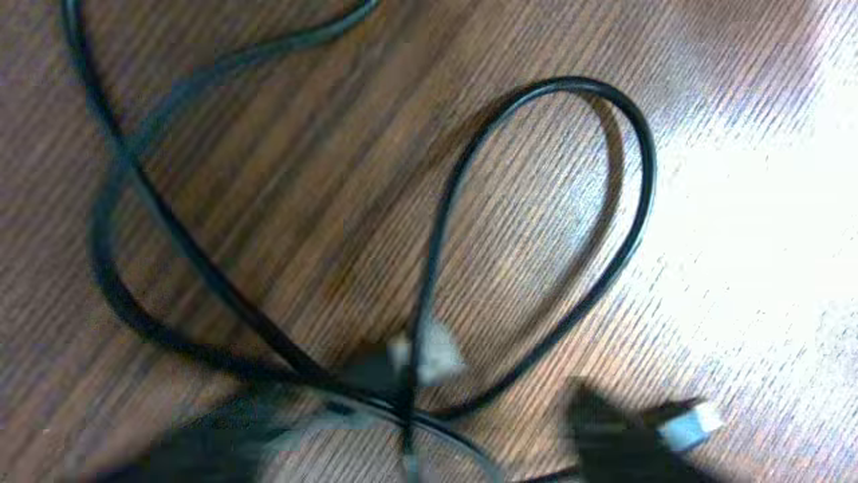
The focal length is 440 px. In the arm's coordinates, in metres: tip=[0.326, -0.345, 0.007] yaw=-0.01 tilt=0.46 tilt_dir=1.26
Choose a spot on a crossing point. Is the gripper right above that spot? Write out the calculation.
Crossing point: at (409, 411)
Going straight down, the gripper lands at: (417, 376)
Gap right in the image ≈ -0.002 m
Gap up in the image ≈ -0.008 m
Image right, in the arm's axes = (cos(yaw), sin(yaw)) = (cos(-0.01), sin(-0.01)) = (1.000, -0.010)
Image up, in the arm's axes = (-sin(yaw), cos(yaw)) = (0.010, 1.000)
Move = gap right × image right + gap up × image up = -0.002 × (1.000, -0.010) + (-0.008) × (0.010, 1.000) = (-0.002, -0.008) m
Goal = tip + move = (0.326, -0.345) + (-0.002, -0.008) = (0.324, -0.353) m
Length of the move = √((-0.002)² + (-0.008)²) = 0.008 m
Lined up (within 0.02 m)? 0.008 < 0.02, so yes
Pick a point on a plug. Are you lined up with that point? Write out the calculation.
Plug: at (691, 423)
Going straight down, the gripper lands at: (417, 376)
Gap right in the image ≈ 0.079 m
Gap up in the image ≈ -0.017 m
Image right, in the arm's axes = (cos(yaw), sin(yaw)) = (cos(-0.01), sin(-0.01)) = (1.000, -0.010)
Image up, in the arm's axes = (-sin(yaw), cos(yaw)) = (0.010, 1.000)
Move = gap right × image right + gap up × image up = 0.079 × (1.000, -0.010) + (-0.017) × (0.010, 1.000) = (0.079, -0.018) m
Goal = tip + move = (0.326, -0.345) + (0.079, -0.018) = (0.405, -0.363) m
Length of the move = √(0.079² + (-0.018)²) = 0.081 m
Lined up (within 0.02 m)? 0.081 ≥ 0.02, so no
